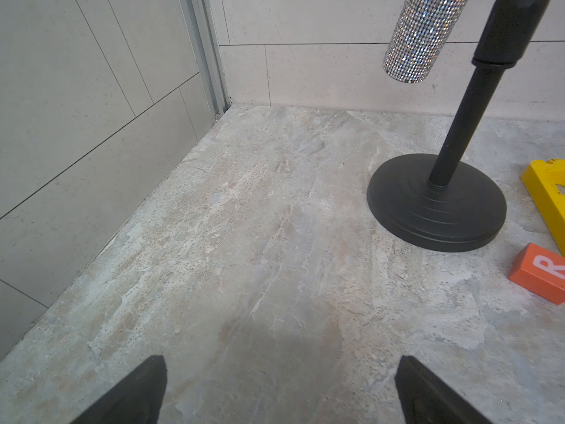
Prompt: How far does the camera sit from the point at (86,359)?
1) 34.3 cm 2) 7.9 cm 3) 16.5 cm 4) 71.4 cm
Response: 3) 16.5 cm

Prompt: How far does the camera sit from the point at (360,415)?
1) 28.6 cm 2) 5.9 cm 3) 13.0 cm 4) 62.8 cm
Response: 3) 13.0 cm

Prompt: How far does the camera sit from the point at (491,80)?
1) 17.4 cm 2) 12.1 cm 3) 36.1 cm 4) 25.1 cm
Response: 1) 17.4 cm

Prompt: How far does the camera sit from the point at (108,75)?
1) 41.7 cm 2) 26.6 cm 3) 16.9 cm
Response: 2) 26.6 cm

